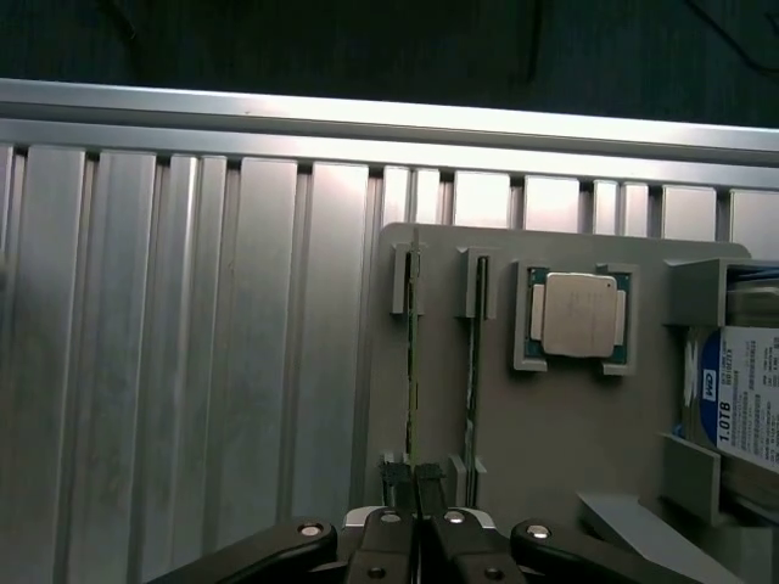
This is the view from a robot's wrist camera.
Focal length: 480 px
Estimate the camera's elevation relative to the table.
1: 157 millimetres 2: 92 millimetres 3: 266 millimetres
3
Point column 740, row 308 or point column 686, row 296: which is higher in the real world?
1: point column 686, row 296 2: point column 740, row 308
2
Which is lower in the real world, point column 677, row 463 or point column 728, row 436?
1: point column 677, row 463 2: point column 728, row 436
1
